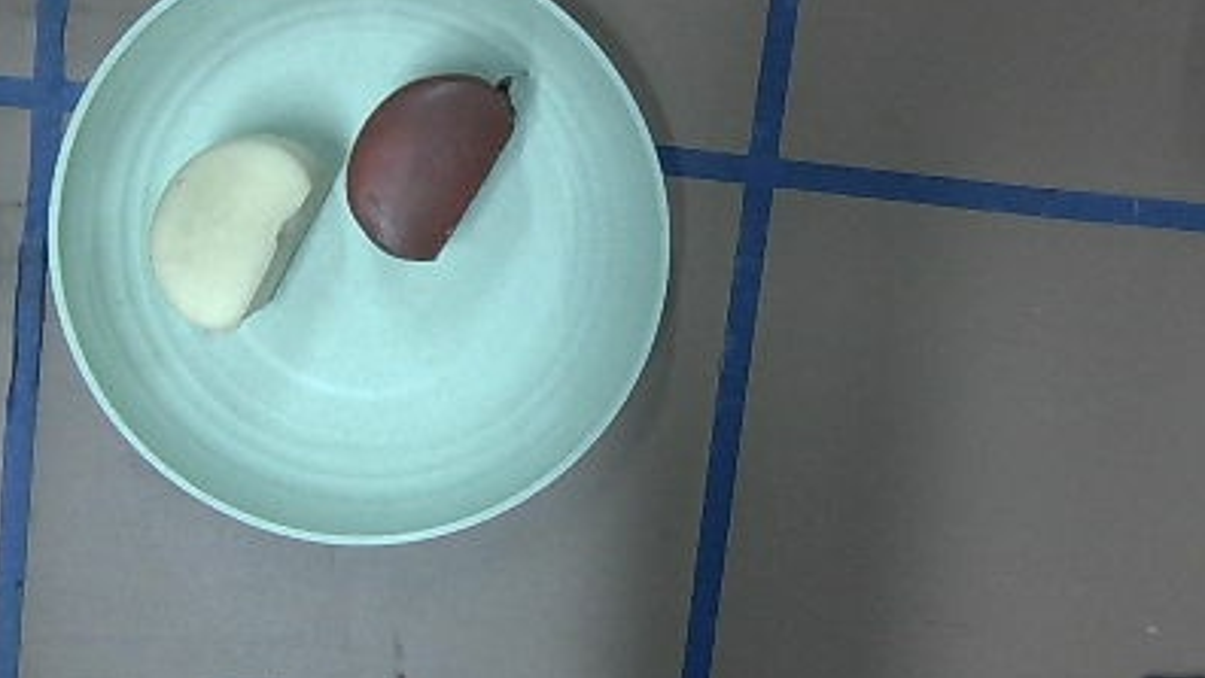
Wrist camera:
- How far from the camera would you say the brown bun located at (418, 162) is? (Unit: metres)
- 0.436 metres
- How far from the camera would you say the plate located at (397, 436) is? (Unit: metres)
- 0.482 metres
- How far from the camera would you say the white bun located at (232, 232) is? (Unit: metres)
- 0.437 metres
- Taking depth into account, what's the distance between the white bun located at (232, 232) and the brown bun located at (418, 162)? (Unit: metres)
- 0.062 metres
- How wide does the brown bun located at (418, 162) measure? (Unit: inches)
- 1.6 inches
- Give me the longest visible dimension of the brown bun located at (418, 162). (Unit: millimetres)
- 60 millimetres
